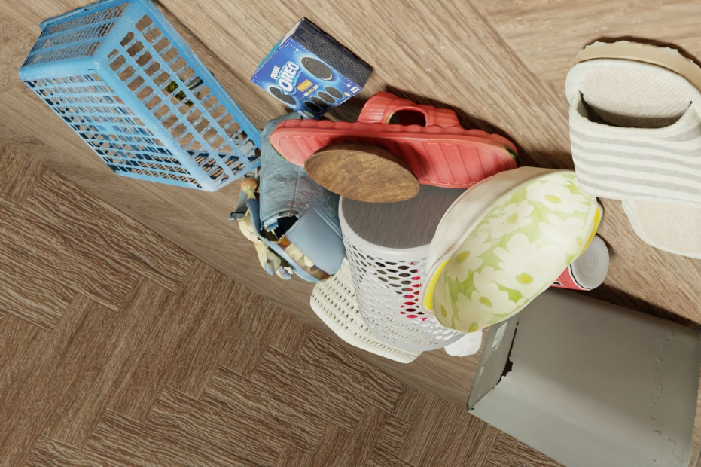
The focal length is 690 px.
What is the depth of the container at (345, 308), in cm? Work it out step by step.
Opposite edges: (340, 266), (414, 360)
Physical size parallel to the image plane ~ 20.3 cm
Size in the image = sqrt((414 - 340)**2 + (360 - 266)**2) = 120 px
Depth = focal length * physical size / size in the image = 690 * 20.3 / 120 = 116.7 cm
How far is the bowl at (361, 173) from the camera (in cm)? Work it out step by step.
Opposite edges: (304, 168), (416, 178)
Physical size parallel to the image plane ~ 10.7 cm
Size in the image = sqrt((416 - 304)**2 + (178 - 168)**2) = 112 px
Depth = focal length * physical size / size in the image = 690 * 10.7 / 112 = 65.9 cm
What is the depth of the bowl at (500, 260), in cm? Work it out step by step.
Opposite edges: (431, 314), (574, 172)
Physical size parallel to the image plane ~ 18.9 cm
Size in the image = sqrt((574 - 431)**2 + (314 - 172)**2) = 202 px
Depth = focal length * physical size / size in the image = 690 * 18.9 / 202 = 64.6 cm
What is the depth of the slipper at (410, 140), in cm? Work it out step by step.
Opposite edges: (276, 126), (517, 162)
Physical size parallel to the image plane ~ 23.8 cm
Size in the image = sqrt((517 - 276)**2 + (162 - 126)**2) = 244 px
Depth = focal length * physical size / size in the image = 690 * 23.8 / 244 = 67.3 cm
